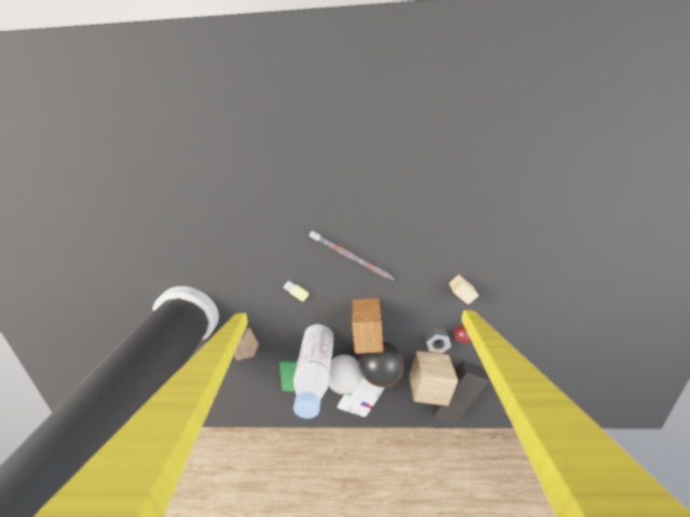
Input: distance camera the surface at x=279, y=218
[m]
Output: 0.422
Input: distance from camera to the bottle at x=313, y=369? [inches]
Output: 16.1
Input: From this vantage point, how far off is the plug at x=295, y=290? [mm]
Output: 460
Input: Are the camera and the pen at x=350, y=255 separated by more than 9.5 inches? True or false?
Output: True.
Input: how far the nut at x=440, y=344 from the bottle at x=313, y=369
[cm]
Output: 20.6
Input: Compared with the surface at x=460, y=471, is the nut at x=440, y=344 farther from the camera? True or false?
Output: False.
